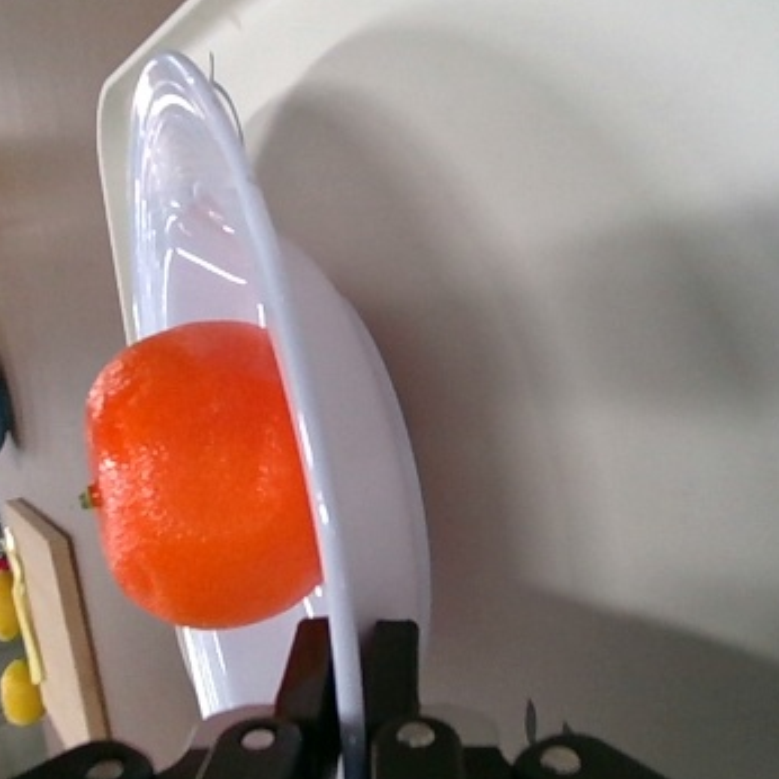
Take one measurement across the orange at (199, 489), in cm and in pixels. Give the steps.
True size ≈ 6.8 cm
Edge pixels: (164, 332), (230, 626)
Size in pixels = √((230 - 164)² + (626 - 332)²) = 301 px
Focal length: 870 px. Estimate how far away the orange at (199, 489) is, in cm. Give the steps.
Depth = focal length · true size / size in pixels = 870 · 6.8 / 301 = 19.7 cm
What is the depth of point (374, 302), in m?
0.218
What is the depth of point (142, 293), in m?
0.280
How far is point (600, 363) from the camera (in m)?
0.155
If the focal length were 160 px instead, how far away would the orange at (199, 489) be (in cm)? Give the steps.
Depth = focal length · true size / size in pixels = 160 · 6.8 / 301 = 3.6 cm
